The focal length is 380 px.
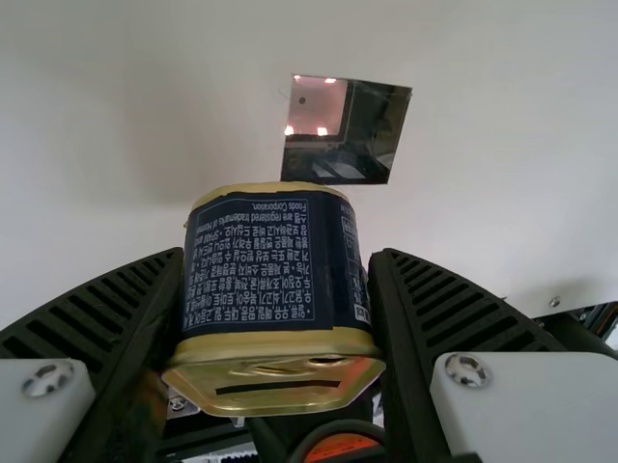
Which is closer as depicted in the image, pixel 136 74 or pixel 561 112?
pixel 136 74

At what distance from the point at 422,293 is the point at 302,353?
0.113ft

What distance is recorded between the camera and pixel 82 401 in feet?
0.211

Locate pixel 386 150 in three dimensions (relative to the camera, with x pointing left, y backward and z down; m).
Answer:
(-0.046, -0.222, -0.044)

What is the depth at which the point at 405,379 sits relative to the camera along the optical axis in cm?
7.3

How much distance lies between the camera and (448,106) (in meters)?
0.220

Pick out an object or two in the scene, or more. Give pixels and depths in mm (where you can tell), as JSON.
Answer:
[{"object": "tin", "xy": [271, 261], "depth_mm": 97}, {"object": "scanner window", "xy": [347, 130]}]

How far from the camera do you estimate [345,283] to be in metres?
0.098

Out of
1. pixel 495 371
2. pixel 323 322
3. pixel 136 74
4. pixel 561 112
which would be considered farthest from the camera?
pixel 561 112

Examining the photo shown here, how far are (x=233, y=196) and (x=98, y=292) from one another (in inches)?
1.64

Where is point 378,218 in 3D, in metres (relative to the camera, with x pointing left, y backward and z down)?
(-0.045, -0.248, -0.005)

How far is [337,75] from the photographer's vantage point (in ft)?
0.616

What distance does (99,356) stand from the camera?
76mm

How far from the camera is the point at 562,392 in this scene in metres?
0.062

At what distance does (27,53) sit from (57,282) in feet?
0.366

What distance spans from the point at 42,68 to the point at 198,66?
0.059 meters

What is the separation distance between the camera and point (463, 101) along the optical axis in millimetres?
222
